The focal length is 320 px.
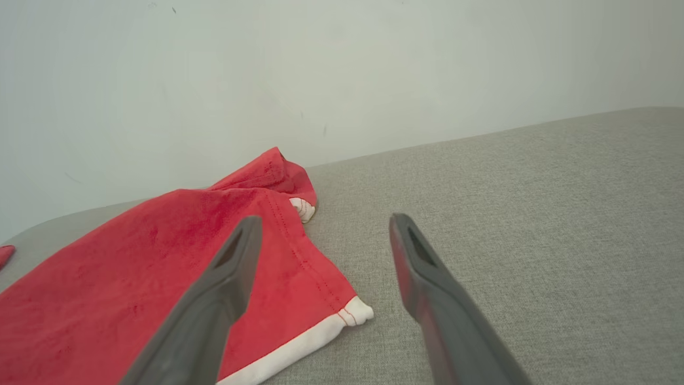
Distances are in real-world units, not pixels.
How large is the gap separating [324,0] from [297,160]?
265mm

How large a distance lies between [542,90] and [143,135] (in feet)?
2.385

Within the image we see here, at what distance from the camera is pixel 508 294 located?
0.613 ft

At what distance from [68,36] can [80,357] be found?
2.067 feet

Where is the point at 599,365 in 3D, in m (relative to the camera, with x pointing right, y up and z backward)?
(0.123, -0.082, -0.144)

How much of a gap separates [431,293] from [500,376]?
2.4 cm

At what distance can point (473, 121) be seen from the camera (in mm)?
562

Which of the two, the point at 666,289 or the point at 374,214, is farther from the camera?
the point at 374,214

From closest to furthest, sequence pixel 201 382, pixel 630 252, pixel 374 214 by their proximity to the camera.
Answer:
pixel 201 382 < pixel 630 252 < pixel 374 214

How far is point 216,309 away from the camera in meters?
0.075

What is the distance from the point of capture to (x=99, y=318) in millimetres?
199

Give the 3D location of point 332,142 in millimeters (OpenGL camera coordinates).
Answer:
(-17, 92, -606)

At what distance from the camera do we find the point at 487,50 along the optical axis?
51.5cm

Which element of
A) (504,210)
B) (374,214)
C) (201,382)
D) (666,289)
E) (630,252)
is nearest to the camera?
(201,382)

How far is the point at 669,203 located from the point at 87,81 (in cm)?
83.3

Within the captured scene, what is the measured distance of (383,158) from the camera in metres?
0.412

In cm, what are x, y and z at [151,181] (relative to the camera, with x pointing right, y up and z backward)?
(-40.7, 2.3, -68.2)

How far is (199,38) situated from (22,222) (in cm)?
70.3

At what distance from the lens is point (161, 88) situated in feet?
1.940

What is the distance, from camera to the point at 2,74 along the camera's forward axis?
0.606m

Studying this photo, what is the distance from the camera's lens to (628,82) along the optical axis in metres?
0.510

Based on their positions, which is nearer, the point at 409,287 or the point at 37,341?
the point at 409,287

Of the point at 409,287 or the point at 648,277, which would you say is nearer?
the point at 409,287
